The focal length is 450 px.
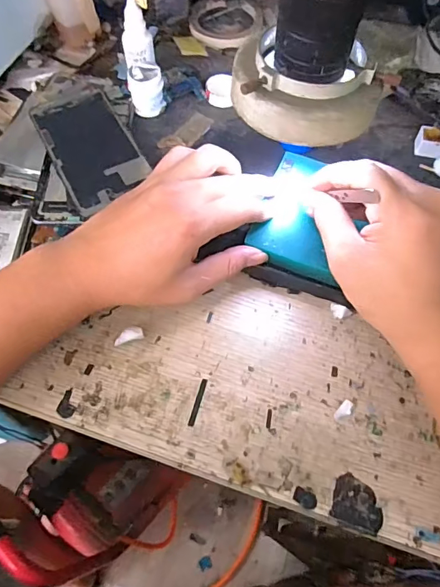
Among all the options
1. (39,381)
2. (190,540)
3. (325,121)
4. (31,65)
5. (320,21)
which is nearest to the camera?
(320,21)

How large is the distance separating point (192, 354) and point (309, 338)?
95 millimetres

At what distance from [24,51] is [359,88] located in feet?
1.329

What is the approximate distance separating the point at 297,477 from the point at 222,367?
0.096 m

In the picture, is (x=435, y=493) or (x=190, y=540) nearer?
(x=435, y=493)

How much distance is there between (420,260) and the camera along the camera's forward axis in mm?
259

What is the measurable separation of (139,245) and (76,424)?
14.0 centimetres

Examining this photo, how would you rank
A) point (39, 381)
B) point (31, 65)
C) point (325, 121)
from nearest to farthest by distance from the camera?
1. point (325, 121)
2. point (39, 381)
3. point (31, 65)

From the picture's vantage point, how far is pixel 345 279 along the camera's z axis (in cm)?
29.1

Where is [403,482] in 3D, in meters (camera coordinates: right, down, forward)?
(0.128, 0.132, 0.312)

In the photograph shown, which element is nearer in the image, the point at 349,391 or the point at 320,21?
the point at 320,21

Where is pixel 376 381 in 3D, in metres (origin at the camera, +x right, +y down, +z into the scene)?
(0.122, 0.069, 0.345)

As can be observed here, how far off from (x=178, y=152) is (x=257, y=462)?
9.26 inches

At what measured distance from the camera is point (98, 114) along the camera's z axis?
0.429 m

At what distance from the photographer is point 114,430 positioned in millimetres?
330

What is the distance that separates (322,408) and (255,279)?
4.69 inches

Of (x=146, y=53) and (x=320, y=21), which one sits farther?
(x=146, y=53)

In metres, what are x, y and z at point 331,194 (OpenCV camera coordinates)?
(0.080, -0.071, 0.317)

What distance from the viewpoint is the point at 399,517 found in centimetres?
30.2

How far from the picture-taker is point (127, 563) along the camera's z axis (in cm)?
91.3

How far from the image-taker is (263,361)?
0.354m

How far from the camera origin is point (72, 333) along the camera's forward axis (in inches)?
14.43

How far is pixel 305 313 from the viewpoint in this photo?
14.64 inches
